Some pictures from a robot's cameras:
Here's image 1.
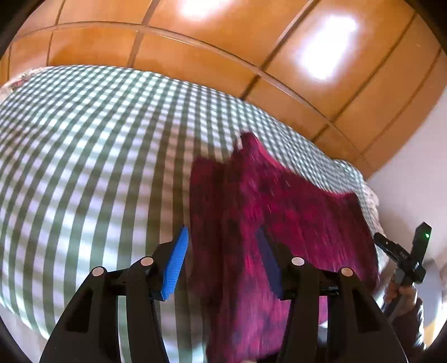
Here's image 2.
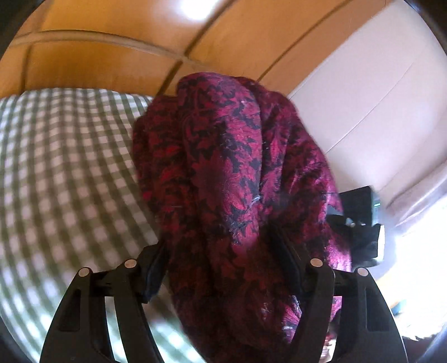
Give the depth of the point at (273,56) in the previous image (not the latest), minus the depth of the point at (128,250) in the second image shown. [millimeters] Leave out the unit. 238
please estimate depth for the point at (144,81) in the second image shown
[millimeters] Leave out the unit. 354
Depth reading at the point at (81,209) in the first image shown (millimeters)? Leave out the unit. 137
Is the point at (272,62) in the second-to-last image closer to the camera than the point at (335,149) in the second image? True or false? true
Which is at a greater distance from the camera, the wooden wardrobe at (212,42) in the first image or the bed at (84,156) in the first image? wooden wardrobe
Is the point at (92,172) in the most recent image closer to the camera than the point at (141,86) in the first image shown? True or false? true
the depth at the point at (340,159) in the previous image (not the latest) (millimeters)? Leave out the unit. 794
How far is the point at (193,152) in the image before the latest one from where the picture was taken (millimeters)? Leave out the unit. 272
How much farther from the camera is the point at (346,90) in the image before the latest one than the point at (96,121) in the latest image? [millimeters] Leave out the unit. 243
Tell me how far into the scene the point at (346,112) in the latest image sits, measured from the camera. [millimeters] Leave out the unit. 740
